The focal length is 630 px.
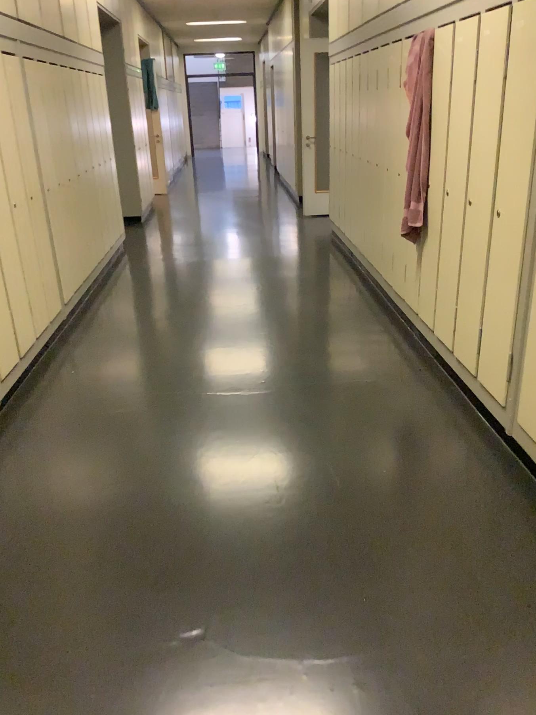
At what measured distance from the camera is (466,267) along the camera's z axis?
300 centimetres

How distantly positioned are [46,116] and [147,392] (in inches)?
86.2

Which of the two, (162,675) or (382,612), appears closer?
(162,675)

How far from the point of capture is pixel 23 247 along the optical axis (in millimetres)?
3574

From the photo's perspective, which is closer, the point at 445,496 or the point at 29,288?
the point at 445,496

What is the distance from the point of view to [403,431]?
115 inches

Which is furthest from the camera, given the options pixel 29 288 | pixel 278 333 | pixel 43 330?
pixel 278 333

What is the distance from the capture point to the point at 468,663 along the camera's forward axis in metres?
1.73

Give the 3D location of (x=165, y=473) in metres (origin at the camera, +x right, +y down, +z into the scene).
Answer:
(-0.43, 0.49, 2.69)

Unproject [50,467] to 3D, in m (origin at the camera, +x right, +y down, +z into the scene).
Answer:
(-0.95, 0.48, 2.76)

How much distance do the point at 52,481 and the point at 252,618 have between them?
1.17 m

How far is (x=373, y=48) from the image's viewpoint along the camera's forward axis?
14.9 feet

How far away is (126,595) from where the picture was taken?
2027 millimetres

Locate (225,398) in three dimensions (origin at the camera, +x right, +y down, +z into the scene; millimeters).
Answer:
(-226, 218, 3349)

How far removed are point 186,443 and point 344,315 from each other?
77.9 inches

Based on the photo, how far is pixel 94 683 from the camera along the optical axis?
5.64 feet

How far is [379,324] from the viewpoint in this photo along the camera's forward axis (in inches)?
171

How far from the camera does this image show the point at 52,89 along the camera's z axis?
178 inches

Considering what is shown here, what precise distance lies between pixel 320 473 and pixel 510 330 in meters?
0.96

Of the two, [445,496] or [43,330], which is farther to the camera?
[43,330]

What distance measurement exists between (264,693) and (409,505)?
0.97 metres

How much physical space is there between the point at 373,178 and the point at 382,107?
53 centimetres

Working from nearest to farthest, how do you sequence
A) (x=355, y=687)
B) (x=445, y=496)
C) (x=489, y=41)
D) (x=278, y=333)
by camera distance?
1. (x=355, y=687)
2. (x=445, y=496)
3. (x=489, y=41)
4. (x=278, y=333)
